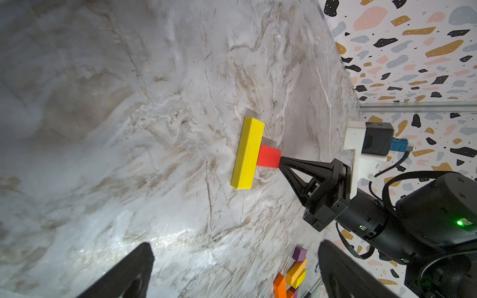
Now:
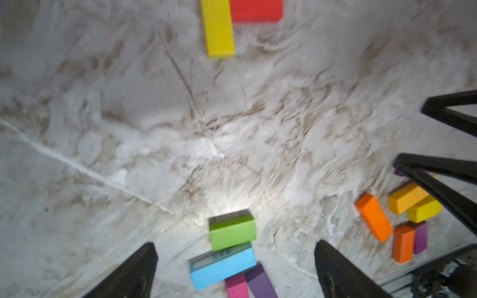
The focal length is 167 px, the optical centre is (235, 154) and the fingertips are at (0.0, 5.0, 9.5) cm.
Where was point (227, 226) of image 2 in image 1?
out of view
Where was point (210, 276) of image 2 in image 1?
out of view
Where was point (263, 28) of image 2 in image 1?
[263, 168]
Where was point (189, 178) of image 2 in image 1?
[183, 291]
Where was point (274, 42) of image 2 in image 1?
[266, 177]
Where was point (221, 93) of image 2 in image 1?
[229, 211]
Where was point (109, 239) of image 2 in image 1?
out of view
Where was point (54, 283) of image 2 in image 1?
out of view
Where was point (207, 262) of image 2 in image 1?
out of view
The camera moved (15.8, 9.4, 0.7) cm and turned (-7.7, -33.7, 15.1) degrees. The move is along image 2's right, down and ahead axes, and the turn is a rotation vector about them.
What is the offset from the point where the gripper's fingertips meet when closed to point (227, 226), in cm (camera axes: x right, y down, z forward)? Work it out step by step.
In image 1: out of view, so can't triangulate
Depth by eye ≈ 21.3 cm
Right of the camera ≈ -0.9 cm
Down from the camera ≈ 8.5 cm
Offset = (right, down, depth) - fingertips = (-0.9, 8.5, 21.3) - (0.0, 5.0, 9.5) = (-0.9, 3.5, 11.8) cm
Between the fingers? no
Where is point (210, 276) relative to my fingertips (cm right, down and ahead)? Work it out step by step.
In image 1: out of view, so can't triangulate
Depth by eye ≈ 21.9 cm
Right of the camera ≈ -3.2 cm
Down from the camera ≈ 14.9 cm
Offset = (right, down, depth) - fingertips = (-3.2, 14.9, 21.9) - (0.0, 5.0, 9.5) = (-3.2, 9.9, 12.4) cm
Between the fingers? no
